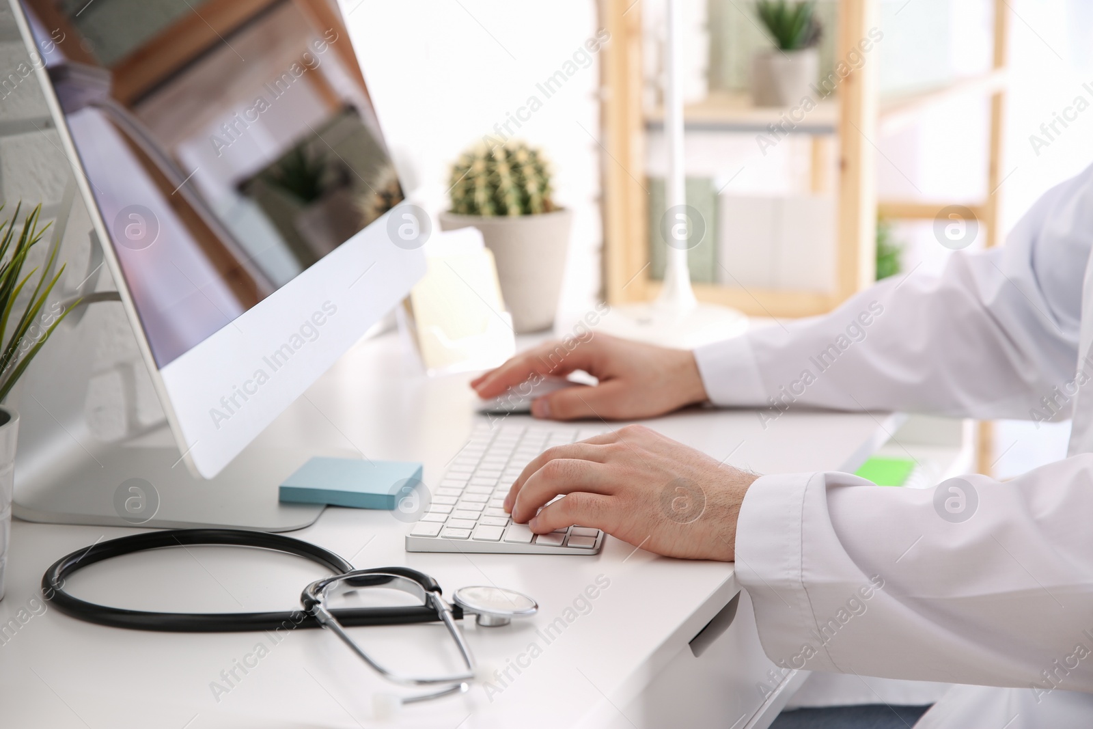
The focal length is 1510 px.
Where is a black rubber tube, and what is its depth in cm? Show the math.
Position in the image: (222, 617)
Opposite edges: (42, 579), (462, 611)
Size in the image = sqrt((462 - 42)^2 + (611 - 579)^2) = 421 px
Actual size: about 22.2 cm
Depth = focal length * actual size / size in the image = 1510 * 22.2 / 421 = 79.6 cm
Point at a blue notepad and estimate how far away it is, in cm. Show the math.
Position in the image: (349, 482)
Opposite edges: (281, 486), (420, 477)
Size in the image = sqrt((420 - 281)^2 + (486 - 477)^2) = 139 px
Actual size: about 8.5 cm
Depth = focal length * actual size / size in the image = 1510 * 8.5 / 139 = 92.3 cm
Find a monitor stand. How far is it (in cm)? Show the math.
Position in the image: (123, 434)
Opposite edges: (38, 355), (291, 529)
Size in the image = sqrt((291 - 38)^2 + (529 - 355)^2) = 307 px
Actual size: about 19.9 cm
Depth = focal length * actual size / size in the image = 1510 * 19.9 / 307 = 97.9 cm
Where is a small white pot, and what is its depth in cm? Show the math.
Position in the image: (524, 260)
Opposite edges: (502, 215), (553, 322)
Size in the image = sqrt((553 - 502)^2 + (322 - 215)^2) = 119 px
Actual size: about 10.1 cm
Depth = focal length * actual size / size in the image = 1510 * 10.1 / 119 = 128.2 cm
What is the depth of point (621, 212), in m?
1.75
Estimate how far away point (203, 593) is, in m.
0.83
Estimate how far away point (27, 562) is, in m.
0.87
